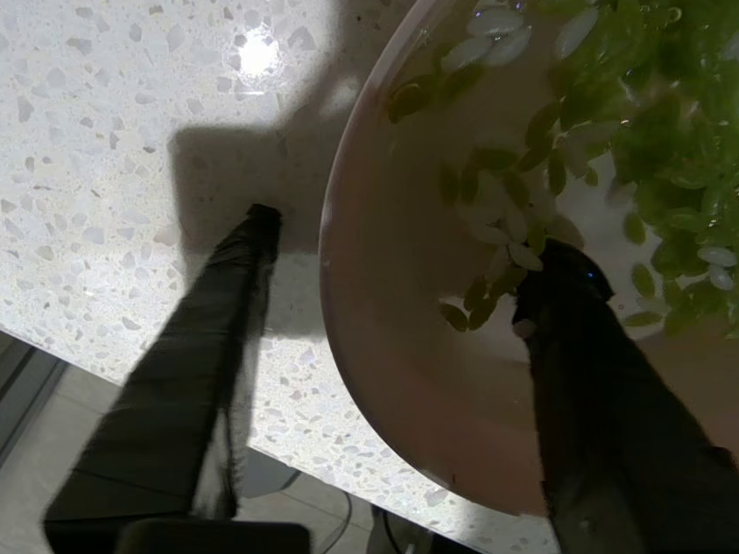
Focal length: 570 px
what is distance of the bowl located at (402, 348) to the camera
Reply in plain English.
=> Depth: 4.5 inches.
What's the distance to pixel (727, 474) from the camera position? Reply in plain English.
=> I'd estimate 3.2 inches.
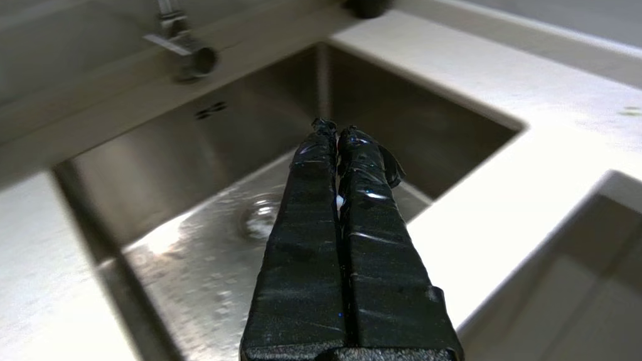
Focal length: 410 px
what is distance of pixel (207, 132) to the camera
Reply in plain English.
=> Depth: 27.4 inches.
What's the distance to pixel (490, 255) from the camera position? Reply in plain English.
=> I'd estimate 15.7 inches.
